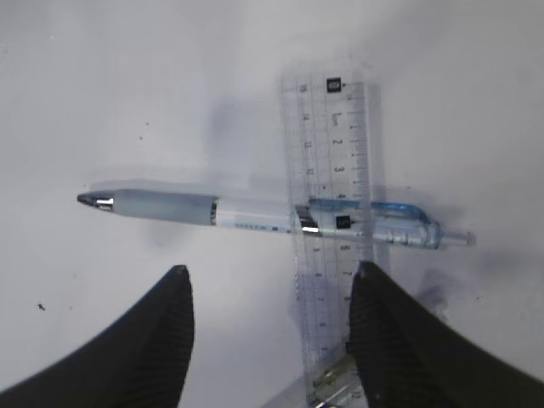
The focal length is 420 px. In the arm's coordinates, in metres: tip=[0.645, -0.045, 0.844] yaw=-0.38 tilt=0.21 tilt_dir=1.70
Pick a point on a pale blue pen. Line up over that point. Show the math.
Pale blue pen: pixel (255, 212)
Spot straight below the gripper: (278, 227)
Offset right in the image ≈ -0.009 m
Offset up in the image ≈ 0.006 m
Image right, in the arm's axes = (cos(yaw), sin(yaw)) = (cos(-0.38), sin(-0.38)) = (0.929, -0.371)
Image up, in the arm's axes = (-sin(yaw), cos(yaw)) = (0.371, 0.929)
Move = offset right · image right + offset up · image up = -0.009 · (0.929, -0.371) + 0.006 · (0.371, 0.929) = (-0.006, 0.009) m
New position = tip + move = (0.645, -0.045) + (-0.006, 0.009) = (0.639, -0.036) m
Length of the move = √((-0.006)² + 0.009²) = 0.011 m
Lined up before the move (within 0.02 m)? 0.011 < 0.02, so yes
